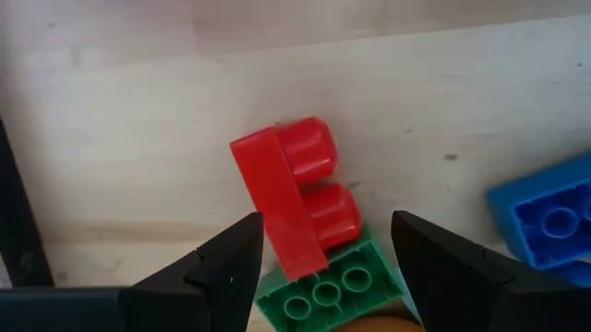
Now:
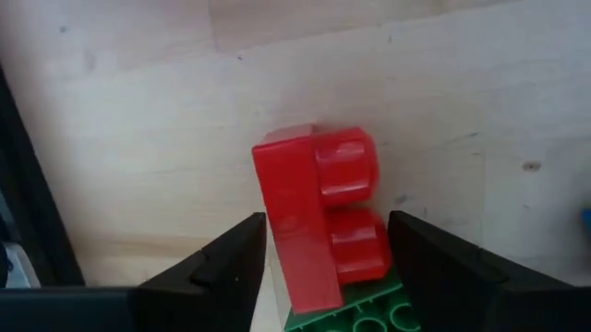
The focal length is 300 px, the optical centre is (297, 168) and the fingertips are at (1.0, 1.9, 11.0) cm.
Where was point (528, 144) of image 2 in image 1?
[448, 139]
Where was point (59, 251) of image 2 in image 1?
[27, 238]
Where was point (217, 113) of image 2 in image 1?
[195, 109]
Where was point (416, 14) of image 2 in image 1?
[363, 35]
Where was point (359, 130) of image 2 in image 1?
[318, 122]
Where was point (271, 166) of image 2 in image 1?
[248, 157]
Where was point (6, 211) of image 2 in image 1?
out of view
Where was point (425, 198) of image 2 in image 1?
[374, 182]
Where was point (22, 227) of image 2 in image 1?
out of view
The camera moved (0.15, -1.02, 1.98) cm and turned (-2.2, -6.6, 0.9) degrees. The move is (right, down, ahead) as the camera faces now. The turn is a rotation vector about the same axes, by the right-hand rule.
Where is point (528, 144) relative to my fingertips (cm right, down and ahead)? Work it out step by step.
Match in image 1: (448, 139)
Lens distortion: small
Corrected for the turn = (448, 139) rotated by (2.2, 6.6, -0.9) degrees = (494, 122)
Shift in x = 494 - 528 = -34 px
Pixels from centre = 494 - 297 = 197 px
Depth = (focal length × move right - pixels from centre × move ahead) / shift = (300 × 0.15 - 197 × 1.98) / (-34) = (45 - 390.06) / (-34) = -345.06 / (-34) = 10.1 cm
Right of the camera = (x - centre x) × depth / focal length = (528 - 297) × 10.1 / 300 = 7.8 cm
Down from the camera = (y - centre y) × depth / focal length = (144 - 168) × 10.1 / 300 = -0.8 cm
From the fingertips = (right, down, depth) - fingertips = (7.8, -0.8, 10.1) - (1.0, 1.9, 11.0) = (6.8, -2.7, -0.9) cm
Is that point where the fingertips would close? no
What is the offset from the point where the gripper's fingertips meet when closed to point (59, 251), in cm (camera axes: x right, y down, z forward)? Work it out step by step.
Match in image 1: (27, 238)
Lens distortion: small
Corrected for the turn = (27, 238) rotated by (2.2, 6.6, -0.9) degrees = (87, 224)
Shift in x = 87 - 59 = 28 px
Pixels from centre = 87 - 297 = -210 px
Depth = (focal length × move right - pixels from centre × move ahead) / shift = (300 × 0.15 - (-210) × 1.98) / 28 = (45 - (-415.8)) / 28 = 460.8 / 28 = 16.5 cm
Right of the camera ≈ -13.3 cm
Down from the camera ≈ 4.6 cm
From the fingertips = (right, down, depth) - fingertips = (-13.3, 4.6, 16.5) - (1.0, 1.9, 11.0) = (-14.3, 2.7, 5.5) cm
Is that point where the fingertips would close? no
